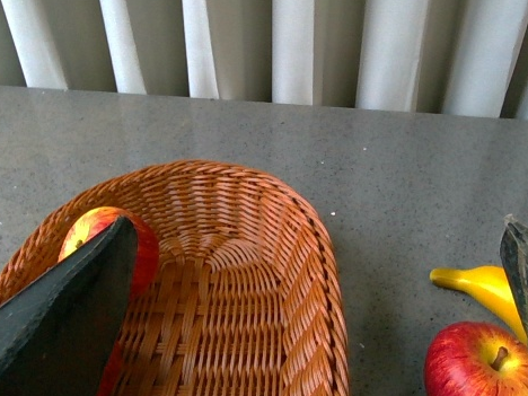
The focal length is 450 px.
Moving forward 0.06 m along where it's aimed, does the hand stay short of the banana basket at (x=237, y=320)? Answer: Yep.
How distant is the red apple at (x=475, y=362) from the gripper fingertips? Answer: 0.231 m from the fingertips.
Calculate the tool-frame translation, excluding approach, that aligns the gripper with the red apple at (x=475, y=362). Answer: Shift 0.113 m to the right and 0.182 m down.
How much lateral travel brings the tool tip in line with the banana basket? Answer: 0.035 m to the left, roughly.
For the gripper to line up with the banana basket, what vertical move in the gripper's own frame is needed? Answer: Approximately 0.221 m down.
